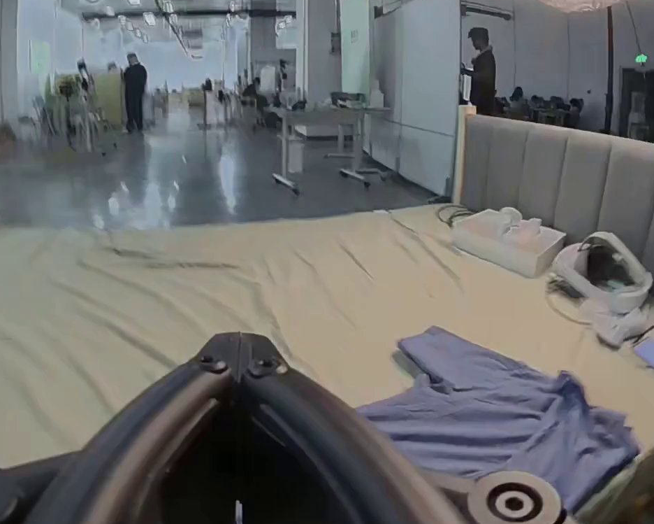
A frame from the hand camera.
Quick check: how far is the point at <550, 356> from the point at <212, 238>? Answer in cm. Approximately 90.1 centimetres
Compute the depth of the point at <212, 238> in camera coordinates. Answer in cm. Approximately 111.2 centimetres
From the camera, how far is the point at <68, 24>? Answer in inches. Approximately 210.5 inches
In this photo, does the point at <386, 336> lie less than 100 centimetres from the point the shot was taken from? Yes
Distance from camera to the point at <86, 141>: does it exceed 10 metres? No
